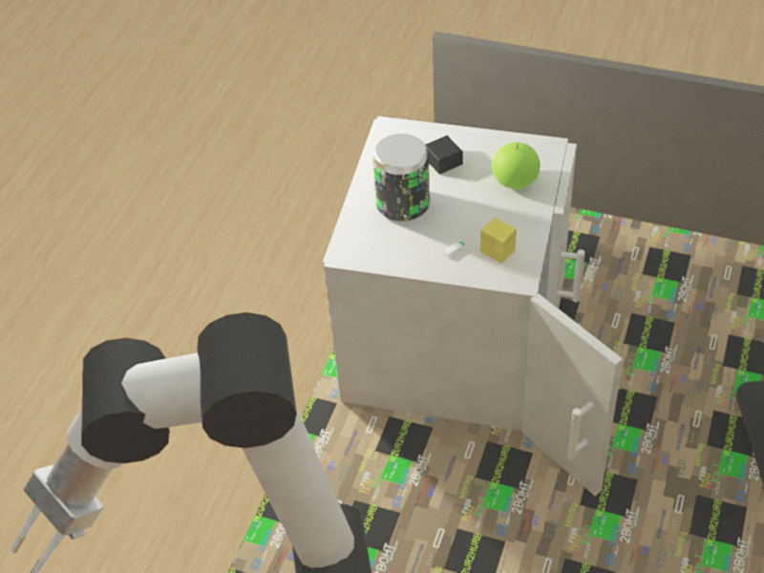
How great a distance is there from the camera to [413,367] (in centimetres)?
180.6

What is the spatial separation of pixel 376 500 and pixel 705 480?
492 millimetres

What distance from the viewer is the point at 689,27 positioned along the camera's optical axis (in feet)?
12.676

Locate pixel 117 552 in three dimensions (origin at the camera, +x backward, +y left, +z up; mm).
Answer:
(-2681, 592, -597)

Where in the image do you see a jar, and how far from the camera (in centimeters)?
(401, 177), 166.2 centimeters

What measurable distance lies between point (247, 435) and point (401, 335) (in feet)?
1.859

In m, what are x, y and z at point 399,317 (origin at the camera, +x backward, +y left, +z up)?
(-1.726, -0.026, -0.045)

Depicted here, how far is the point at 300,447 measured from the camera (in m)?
1.302

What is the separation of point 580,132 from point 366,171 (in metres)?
0.611

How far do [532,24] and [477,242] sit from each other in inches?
93.79

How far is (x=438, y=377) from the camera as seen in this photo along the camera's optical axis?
5.940 feet

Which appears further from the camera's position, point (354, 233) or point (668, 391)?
point (668, 391)

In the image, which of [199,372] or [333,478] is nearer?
[199,372]

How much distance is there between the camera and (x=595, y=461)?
1.719 metres

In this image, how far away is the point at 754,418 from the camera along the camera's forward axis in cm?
184.5

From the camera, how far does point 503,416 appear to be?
184.6cm

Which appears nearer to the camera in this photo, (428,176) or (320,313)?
(428,176)

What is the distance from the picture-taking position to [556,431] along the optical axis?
5.790 feet
